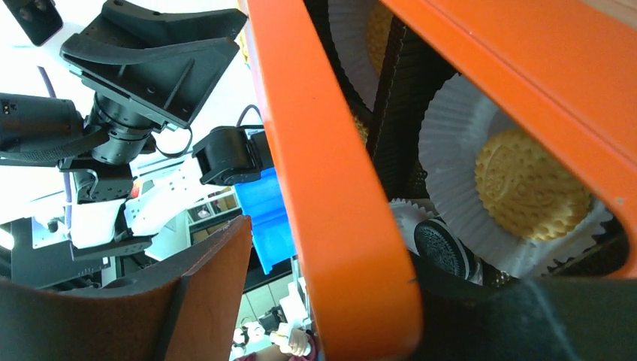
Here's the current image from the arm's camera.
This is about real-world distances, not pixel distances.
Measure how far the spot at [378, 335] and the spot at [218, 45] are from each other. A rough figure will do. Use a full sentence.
As the crow flies, the spot at [378, 335] to the spot at [218, 45] is 0.24 m.
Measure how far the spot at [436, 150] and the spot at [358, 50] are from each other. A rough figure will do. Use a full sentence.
As the crow flies, the spot at [436, 150] to the spot at [358, 50] is 0.10 m.
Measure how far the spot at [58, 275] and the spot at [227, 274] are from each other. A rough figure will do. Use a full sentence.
As the crow flies, the spot at [58, 275] to the spot at [227, 274] is 0.92 m.
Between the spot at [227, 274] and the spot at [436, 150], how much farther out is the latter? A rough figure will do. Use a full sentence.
The distance from the camera to the spot at [436, 150] minus the distance to the spot at [227, 274] comes out to 0.07 m.
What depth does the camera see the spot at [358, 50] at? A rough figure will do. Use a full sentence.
The estimated depth of the spot at [358, 50] from the camera is 0.24 m.
